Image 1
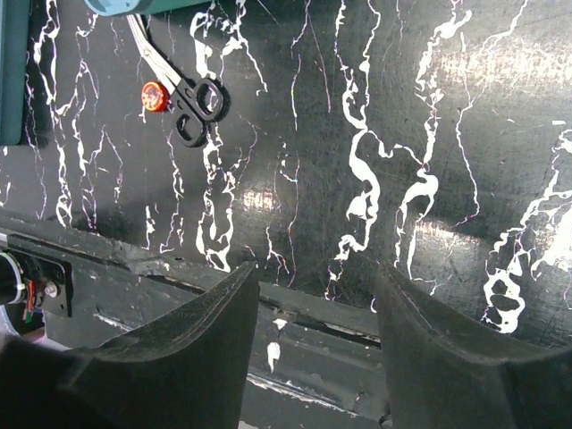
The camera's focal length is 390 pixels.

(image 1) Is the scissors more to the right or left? left
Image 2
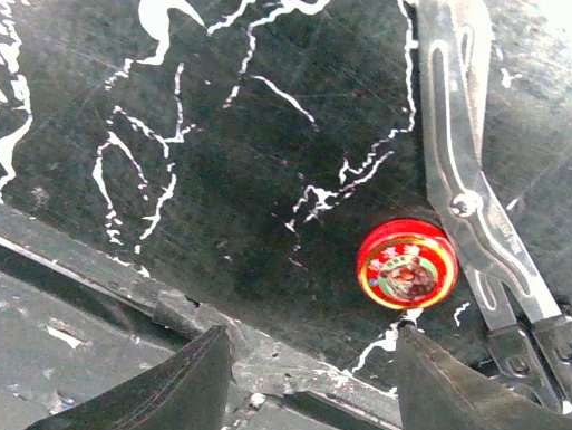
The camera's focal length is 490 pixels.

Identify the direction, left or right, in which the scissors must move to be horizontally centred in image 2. left
